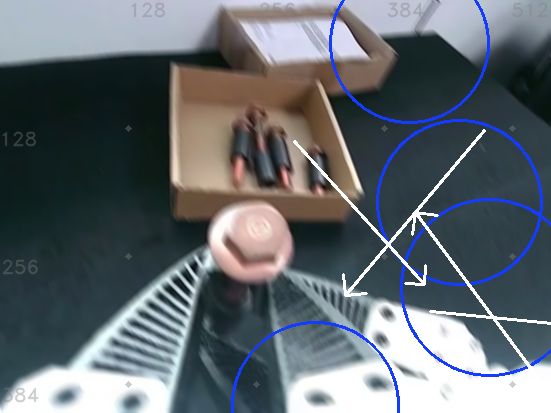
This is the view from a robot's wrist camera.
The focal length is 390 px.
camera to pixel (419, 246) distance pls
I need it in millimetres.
Roughly 370 mm.

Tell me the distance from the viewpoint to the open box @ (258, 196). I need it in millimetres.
Roughly 321 mm.

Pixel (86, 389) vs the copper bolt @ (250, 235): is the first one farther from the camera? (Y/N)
N.

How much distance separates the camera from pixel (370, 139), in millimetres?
Roughly 445 mm.

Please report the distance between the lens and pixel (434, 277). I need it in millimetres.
Roughly 354 mm.

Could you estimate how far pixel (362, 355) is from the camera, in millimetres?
Roughly 87 mm.

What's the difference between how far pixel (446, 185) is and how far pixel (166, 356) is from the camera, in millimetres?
Roughly 348 mm.

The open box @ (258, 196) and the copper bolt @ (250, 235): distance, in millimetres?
Roughly 213 mm.

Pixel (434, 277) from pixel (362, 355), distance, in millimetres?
Roughly 299 mm.

